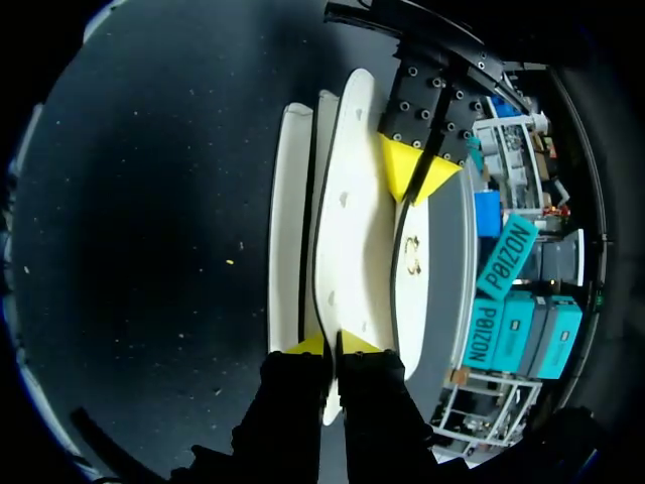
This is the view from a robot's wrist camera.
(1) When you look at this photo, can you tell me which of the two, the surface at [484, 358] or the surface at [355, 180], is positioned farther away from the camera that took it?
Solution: surface at [484, 358]
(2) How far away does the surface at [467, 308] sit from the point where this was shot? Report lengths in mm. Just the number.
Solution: 779
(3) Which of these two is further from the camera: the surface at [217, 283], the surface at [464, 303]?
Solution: surface at [464, 303]
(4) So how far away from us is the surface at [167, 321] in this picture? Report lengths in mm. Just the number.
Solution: 73
